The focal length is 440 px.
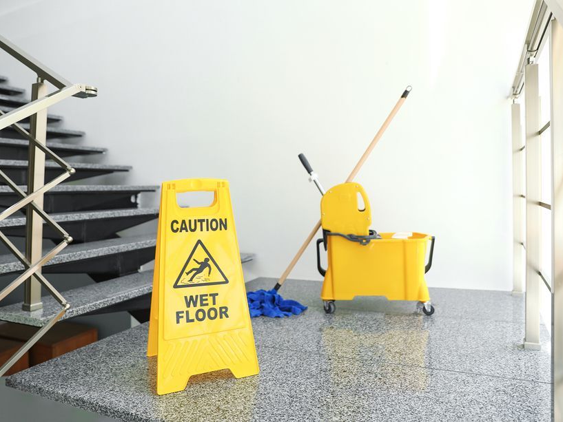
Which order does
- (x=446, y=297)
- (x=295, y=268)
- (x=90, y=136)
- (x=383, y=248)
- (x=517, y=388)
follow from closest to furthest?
1. (x=517, y=388)
2. (x=383, y=248)
3. (x=446, y=297)
4. (x=295, y=268)
5. (x=90, y=136)

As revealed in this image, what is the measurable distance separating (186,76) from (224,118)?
45cm

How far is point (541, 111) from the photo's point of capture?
2000 mm

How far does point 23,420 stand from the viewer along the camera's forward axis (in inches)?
66.8

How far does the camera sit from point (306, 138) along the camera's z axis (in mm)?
2908

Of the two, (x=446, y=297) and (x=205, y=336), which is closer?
(x=205, y=336)

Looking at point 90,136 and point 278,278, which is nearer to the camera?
point 278,278

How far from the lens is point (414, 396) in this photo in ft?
4.09

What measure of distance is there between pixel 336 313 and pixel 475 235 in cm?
102

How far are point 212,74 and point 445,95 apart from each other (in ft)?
5.23

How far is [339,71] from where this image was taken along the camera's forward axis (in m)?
2.82

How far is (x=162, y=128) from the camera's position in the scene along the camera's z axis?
3348 mm

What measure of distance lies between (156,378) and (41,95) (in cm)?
109

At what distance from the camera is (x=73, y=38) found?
370 centimetres

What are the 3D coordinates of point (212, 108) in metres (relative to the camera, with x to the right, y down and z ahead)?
(-0.49, -0.73, 3.18)

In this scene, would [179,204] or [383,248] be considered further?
[179,204]

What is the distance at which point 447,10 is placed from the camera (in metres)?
2.56

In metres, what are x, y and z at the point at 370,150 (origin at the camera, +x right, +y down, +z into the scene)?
(0.45, -0.31, 2.24)

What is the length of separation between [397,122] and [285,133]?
0.73 metres

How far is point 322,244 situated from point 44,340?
1770 millimetres

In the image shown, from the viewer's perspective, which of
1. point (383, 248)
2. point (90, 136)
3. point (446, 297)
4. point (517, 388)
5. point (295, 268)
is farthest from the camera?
point (90, 136)

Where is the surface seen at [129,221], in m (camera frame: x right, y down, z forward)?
(-0.93, 0.06, 2.73)

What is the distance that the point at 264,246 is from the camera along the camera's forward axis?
3.04 meters
